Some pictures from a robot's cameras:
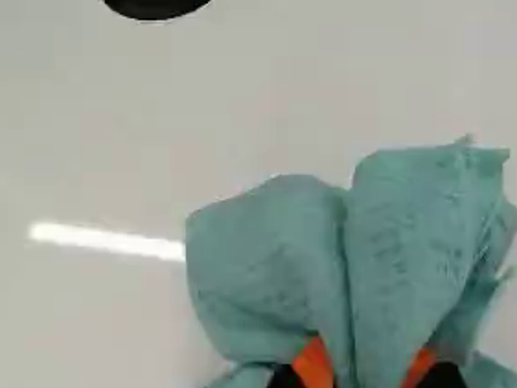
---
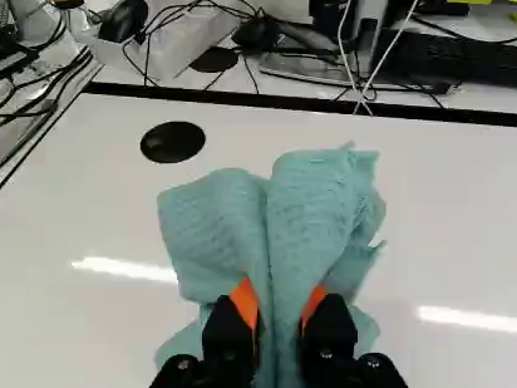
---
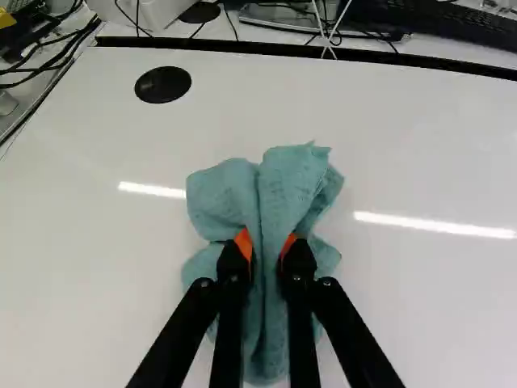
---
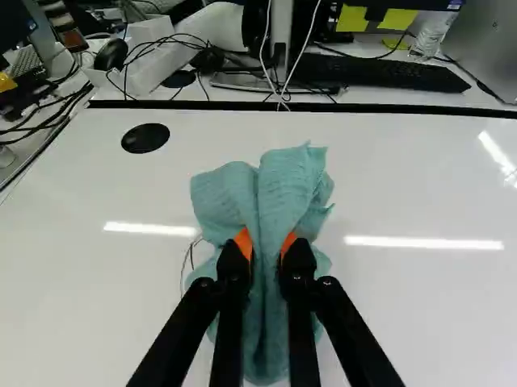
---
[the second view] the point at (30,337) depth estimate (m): 0.26
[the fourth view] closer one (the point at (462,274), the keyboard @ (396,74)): point at (462,274)
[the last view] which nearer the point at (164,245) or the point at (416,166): point at (164,245)
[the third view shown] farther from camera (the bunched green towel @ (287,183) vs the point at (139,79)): point at (139,79)
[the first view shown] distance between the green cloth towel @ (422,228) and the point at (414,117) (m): 0.14
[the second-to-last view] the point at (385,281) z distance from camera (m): 0.19
